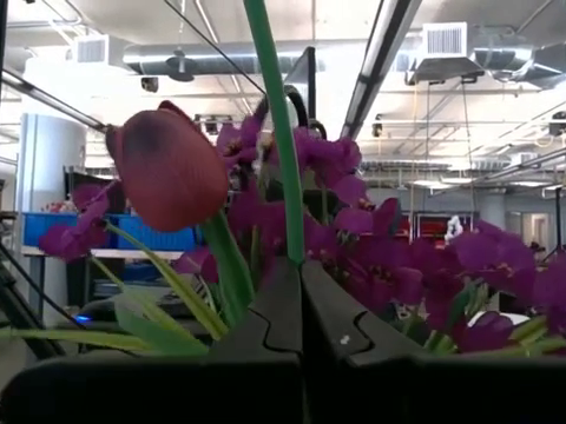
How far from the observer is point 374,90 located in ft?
10.14

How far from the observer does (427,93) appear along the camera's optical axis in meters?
4.29

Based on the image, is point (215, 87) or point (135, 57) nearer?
point (135, 57)

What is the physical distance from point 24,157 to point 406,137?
13.995ft

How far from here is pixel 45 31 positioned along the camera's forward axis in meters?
3.39

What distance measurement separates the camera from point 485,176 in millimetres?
4641

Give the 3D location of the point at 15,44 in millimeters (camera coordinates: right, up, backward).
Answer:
(-2594, 1633, -3515)

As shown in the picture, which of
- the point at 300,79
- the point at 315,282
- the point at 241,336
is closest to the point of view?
the point at 241,336

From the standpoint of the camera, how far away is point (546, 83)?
12.081 feet

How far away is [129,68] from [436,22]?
108.97 inches

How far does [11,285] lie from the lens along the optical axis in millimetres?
465

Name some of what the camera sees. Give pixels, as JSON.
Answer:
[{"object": "dark maroon tulip", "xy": [168, 165]}]

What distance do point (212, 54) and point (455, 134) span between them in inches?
120.12

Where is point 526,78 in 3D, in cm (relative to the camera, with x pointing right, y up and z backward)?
(219.7, 121.1, -355.1)

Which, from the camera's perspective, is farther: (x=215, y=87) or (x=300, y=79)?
(x=215, y=87)

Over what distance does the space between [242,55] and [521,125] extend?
3.41 meters

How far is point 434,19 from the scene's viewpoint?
3.31 m

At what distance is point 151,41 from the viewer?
3552 millimetres
